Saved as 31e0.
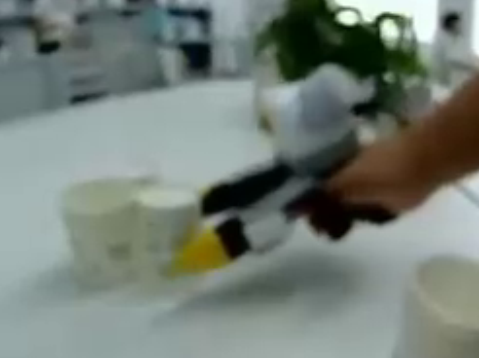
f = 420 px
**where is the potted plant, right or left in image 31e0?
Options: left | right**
right

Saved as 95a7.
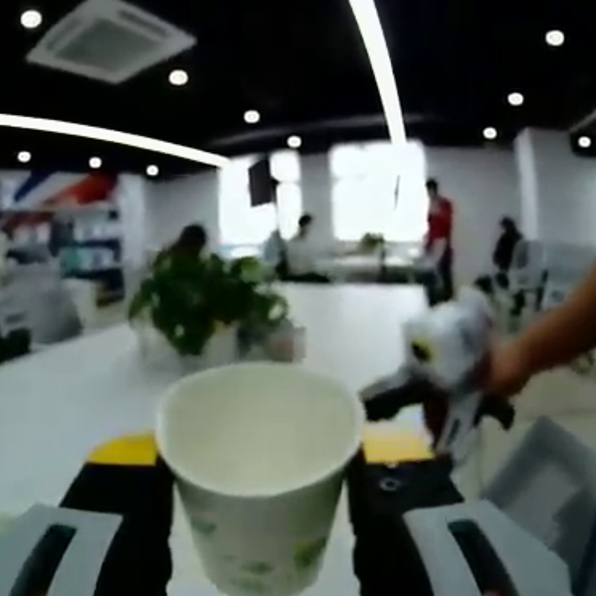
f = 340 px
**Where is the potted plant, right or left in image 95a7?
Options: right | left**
left

